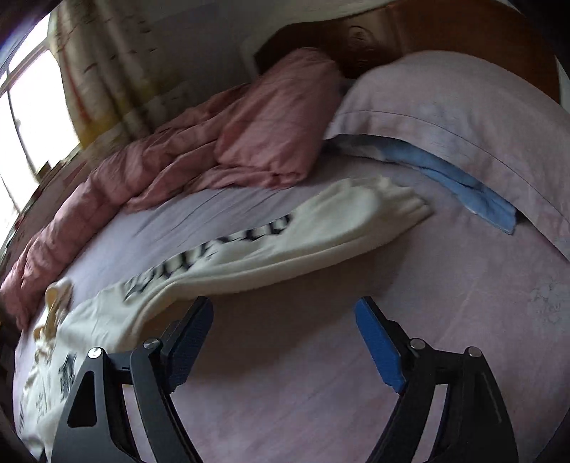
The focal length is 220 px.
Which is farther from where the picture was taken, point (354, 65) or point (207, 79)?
point (207, 79)

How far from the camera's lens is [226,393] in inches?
5.74

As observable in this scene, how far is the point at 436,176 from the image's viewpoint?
0.750ft

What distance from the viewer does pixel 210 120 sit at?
467 mm

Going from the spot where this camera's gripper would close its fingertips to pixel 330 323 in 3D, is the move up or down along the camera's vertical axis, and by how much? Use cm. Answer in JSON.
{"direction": "down", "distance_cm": 3.2}

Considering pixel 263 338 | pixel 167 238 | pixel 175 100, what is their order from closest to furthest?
pixel 263 338, pixel 167 238, pixel 175 100

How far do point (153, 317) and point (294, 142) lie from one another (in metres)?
0.301

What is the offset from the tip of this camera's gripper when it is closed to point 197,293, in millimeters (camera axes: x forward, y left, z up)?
(24, 67, -4)

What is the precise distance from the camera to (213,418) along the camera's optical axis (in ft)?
0.423

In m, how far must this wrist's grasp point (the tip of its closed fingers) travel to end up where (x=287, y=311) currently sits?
0.064

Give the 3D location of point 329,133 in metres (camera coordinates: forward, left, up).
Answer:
(0.306, -0.070, 0.164)

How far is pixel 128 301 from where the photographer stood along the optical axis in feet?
0.899

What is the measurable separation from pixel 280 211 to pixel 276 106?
0.208 m

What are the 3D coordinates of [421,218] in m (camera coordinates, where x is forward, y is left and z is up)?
(0.202, -0.148, 0.024)

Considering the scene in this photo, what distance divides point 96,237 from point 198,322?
84.7 cm

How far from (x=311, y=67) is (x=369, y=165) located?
0.275 m

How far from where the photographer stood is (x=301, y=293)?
19.7cm

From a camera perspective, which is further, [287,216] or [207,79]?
[207,79]

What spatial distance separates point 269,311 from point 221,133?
43.3 centimetres

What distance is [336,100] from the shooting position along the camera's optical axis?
344 millimetres

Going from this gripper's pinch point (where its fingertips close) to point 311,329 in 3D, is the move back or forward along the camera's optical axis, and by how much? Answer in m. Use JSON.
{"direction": "forward", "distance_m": 0.039}

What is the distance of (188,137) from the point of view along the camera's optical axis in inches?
18.91

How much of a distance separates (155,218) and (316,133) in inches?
15.85

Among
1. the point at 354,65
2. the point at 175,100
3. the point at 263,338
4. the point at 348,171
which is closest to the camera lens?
the point at 263,338

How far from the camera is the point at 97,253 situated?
1.587 ft

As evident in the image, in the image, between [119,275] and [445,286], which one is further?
[119,275]

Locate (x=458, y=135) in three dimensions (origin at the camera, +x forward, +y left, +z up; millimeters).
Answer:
(158, -186, 111)
